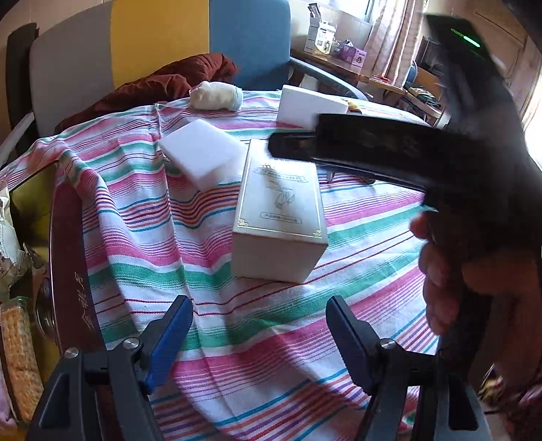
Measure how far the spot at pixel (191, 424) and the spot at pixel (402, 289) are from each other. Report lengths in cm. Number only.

18.8

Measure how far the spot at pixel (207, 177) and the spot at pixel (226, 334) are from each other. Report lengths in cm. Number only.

12.6

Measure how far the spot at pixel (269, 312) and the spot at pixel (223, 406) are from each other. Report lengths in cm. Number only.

6.7

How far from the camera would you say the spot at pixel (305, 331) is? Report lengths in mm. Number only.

131

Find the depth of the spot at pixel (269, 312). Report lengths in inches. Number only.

5.3

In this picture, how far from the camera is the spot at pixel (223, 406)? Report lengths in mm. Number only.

85

